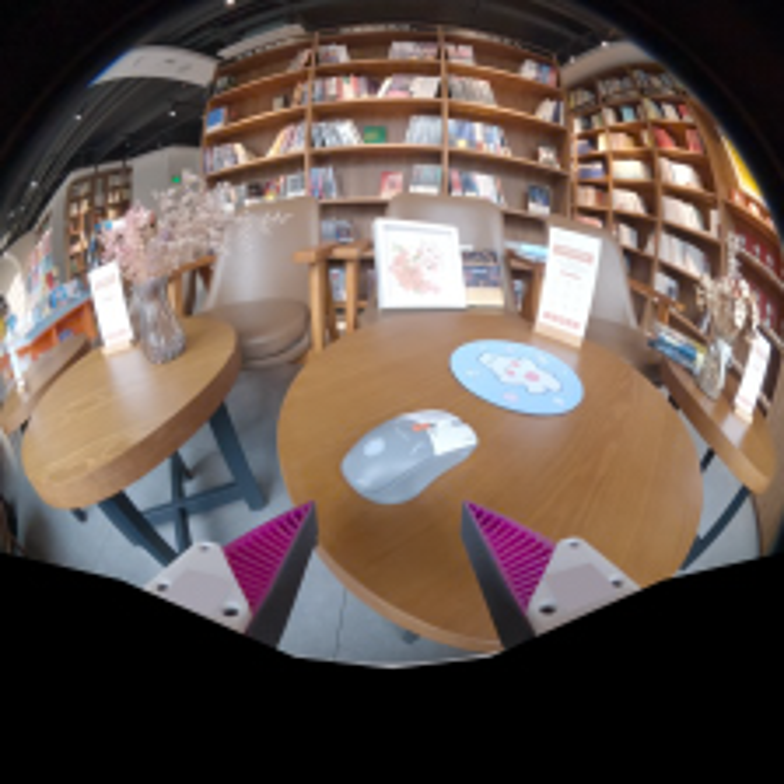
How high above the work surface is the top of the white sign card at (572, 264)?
20.0 centimeters
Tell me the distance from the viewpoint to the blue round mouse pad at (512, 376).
40.5 centimeters
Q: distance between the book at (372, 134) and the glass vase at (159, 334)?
199.1 centimeters
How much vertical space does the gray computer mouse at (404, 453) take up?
3.6 centimeters
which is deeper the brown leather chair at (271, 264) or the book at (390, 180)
the book
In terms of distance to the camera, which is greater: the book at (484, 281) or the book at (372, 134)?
the book at (372, 134)
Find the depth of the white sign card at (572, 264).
45.8 centimeters
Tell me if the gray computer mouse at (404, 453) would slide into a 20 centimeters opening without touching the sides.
yes
